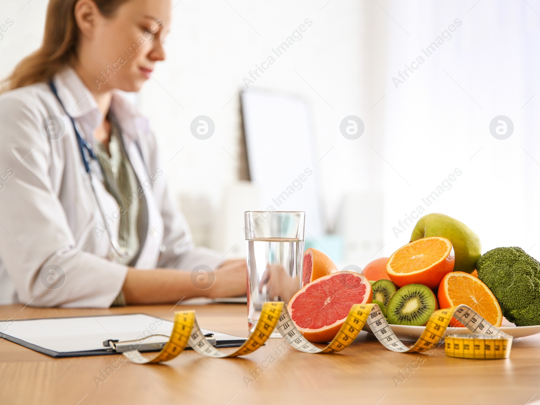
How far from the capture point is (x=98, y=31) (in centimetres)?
173

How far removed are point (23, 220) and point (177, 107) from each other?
95.1 inches

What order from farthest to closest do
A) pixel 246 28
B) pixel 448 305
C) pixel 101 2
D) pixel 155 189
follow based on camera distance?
pixel 246 28, pixel 155 189, pixel 101 2, pixel 448 305

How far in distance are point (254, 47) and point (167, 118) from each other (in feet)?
3.44

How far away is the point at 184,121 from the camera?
12.2 feet

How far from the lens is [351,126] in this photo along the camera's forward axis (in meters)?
5.06

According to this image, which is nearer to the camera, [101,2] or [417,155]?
[101,2]

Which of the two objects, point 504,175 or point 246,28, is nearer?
point 504,175

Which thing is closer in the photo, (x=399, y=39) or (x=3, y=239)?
(x=3, y=239)

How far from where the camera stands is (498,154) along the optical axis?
141 inches

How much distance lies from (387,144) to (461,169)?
107cm

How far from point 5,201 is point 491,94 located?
10.9 ft

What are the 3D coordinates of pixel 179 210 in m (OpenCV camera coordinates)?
(-0.62, 0.06, 3.63)

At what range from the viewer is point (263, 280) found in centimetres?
80

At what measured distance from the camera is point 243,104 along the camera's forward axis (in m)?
4.02

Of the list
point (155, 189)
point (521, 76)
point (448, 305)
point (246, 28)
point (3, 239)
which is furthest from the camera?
point (246, 28)

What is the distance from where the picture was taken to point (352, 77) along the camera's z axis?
502 cm

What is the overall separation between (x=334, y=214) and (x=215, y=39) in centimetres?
187

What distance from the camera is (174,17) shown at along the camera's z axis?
145 inches

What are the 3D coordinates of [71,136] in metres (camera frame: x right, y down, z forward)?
(-0.61, -0.20, 1.61)

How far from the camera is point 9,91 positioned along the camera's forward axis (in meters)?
1.61

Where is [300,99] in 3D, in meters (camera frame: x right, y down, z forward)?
(0.27, -0.89, 4.52)

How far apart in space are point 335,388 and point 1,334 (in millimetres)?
556
